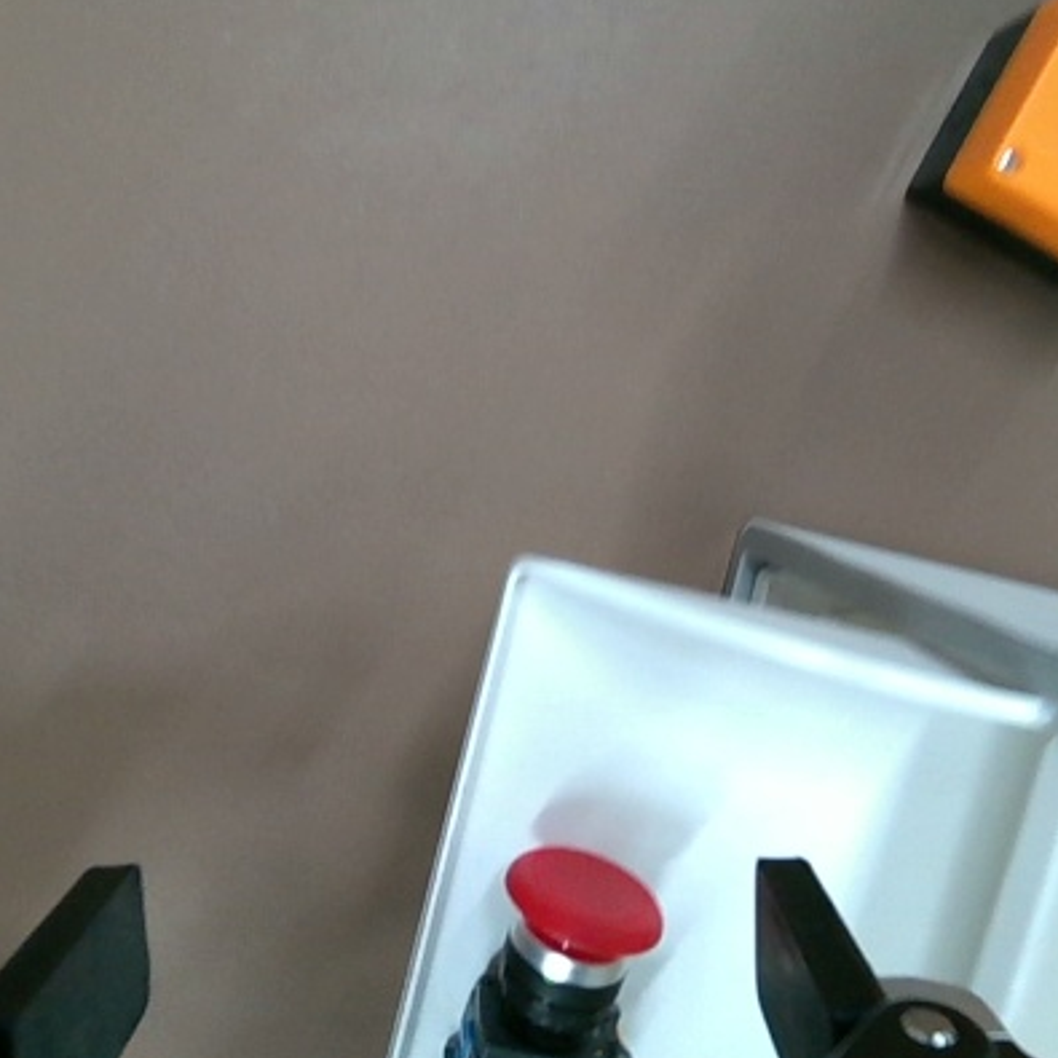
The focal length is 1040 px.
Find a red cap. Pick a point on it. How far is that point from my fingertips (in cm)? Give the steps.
Where the fingertips would meet: at (449, 879), depth: about 16.4 cm
Red cap: at (582, 903), depth: about 23.7 cm
Ahead = object depth - fingertip depth = 23.7 - 16.4 = 7.3 cm
Right of the fingertips: about 2.6 cm
Down from the fingertips: about 3.2 cm
Distance = sqrt(ahead^2 + right^2 + down^2) = sqrt(7.3^2 + 2.6^2 + 3.2^2) = 8.4 cm
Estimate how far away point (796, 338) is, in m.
0.397
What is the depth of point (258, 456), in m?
0.389
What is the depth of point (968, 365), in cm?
40.4
